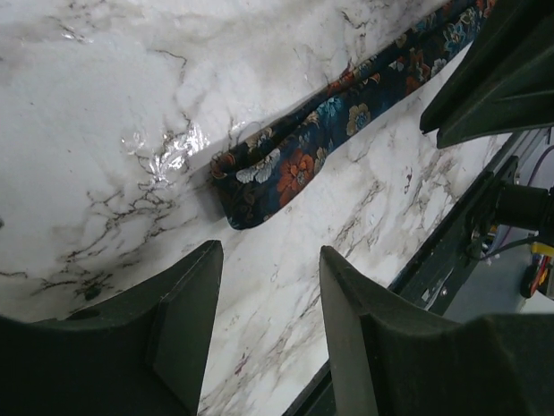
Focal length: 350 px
**Given the spot at pixel (14,110) and the spot at pixel (401,241), return the one farther from the camera.**
The spot at pixel (401,241) is deeper.

**Given the spot at pixel (397,262) and the spot at pixel (308,42), return the one farther from the camera.**
The spot at pixel (397,262) is deeper.

**Given the spot at pixel (380,189) and the spot at pixel (94,194), return the one farther from the camera.**
The spot at pixel (380,189) is deeper.

**What's the straight distance from the spot at pixel (94,194) over to the spot at pixel (308,42)? In centimetres, please.**
Looks like 14.3 cm.

